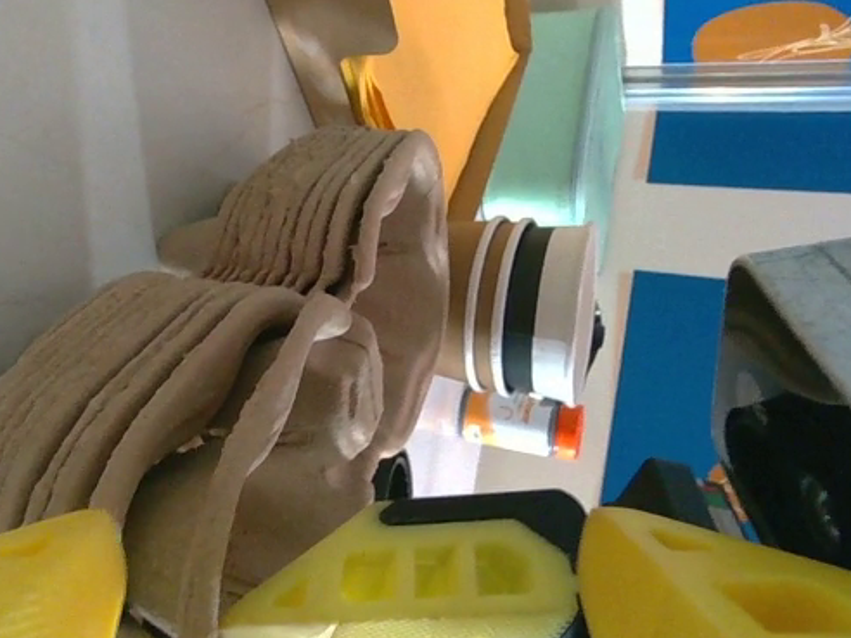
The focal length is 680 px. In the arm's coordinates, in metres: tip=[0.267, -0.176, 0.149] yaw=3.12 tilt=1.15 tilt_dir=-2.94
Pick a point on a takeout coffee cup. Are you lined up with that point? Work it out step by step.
Takeout coffee cup: at (531, 313)
Spot straight below the gripper: (73, 472)
Error right in the image ~ 0.213 m
Error up in the image ~ -0.023 m (as if seen from straight overhead; perspective puts the point's pixel above the landing spot)
Image right, in the arm's axes = (cos(yaw), sin(yaw)) = (cos(3.12), sin(3.12)) = (-1.000, 0.022)
Image up, in the arm's axes = (-sin(yaw), cos(yaw)) = (-0.022, -1.000)
Move = error right * image right + error up * image up = 0.213 * (-1.000, 0.022) + (-0.023) * (-0.022, -1.000) = (-0.212, 0.028) m
Goal = tip + move = (0.267, -0.176) + (-0.212, 0.028) = (0.055, -0.148) m
Distance to move = sqrt((-0.212)**2 + 0.028**2) = 0.214 m
Lined up (within 0.02 m)? 0.214 >= 0.02, so no
